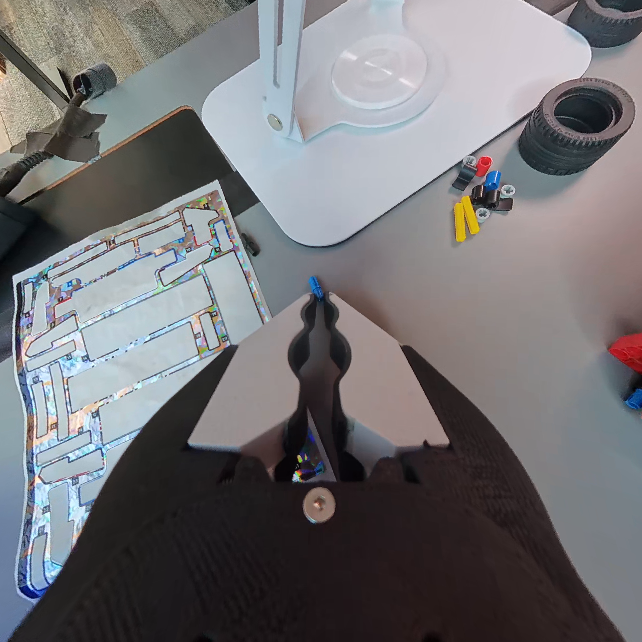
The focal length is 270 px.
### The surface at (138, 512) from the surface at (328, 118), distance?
21.7cm.

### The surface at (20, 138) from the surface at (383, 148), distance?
201.3cm.

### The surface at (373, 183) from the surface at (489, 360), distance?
12.2cm.

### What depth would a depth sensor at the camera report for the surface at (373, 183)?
16.7cm.

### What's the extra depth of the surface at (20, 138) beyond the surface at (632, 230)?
115.2cm.

